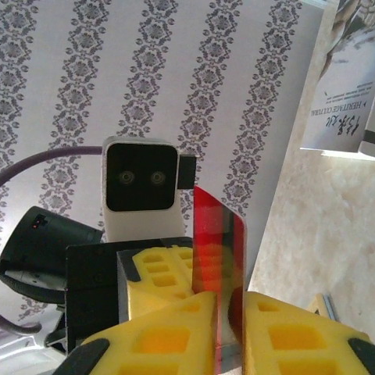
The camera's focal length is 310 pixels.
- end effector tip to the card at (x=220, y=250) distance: 2.1 cm.
